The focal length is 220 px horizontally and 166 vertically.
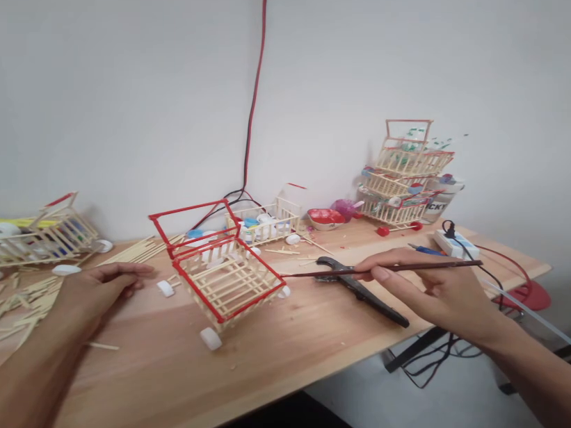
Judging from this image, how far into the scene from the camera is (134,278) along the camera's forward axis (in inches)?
13.21

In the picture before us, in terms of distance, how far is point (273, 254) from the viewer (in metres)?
0.453

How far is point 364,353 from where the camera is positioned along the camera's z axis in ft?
0.895

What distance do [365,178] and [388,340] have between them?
0.457 metres

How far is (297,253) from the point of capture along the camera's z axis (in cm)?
45.9

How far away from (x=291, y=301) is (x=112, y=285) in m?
0.244

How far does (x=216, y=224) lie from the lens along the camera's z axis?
495 millimetres

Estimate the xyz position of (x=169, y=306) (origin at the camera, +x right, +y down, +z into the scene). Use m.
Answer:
(-0.170, 0.182, 0.332)

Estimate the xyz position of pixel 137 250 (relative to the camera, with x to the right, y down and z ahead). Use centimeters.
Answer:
(-28.1, 9.3, 43.4)

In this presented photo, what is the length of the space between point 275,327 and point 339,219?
370 mm

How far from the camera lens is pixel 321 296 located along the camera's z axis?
357 millimetres

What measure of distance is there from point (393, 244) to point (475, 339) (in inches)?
14.28

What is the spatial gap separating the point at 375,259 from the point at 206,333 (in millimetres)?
235

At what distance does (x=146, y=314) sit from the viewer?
31.9cm

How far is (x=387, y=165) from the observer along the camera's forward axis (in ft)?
1.668

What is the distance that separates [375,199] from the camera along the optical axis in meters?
0.575

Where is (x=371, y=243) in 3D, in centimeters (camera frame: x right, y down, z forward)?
(20.8, 9.5, 51.6)
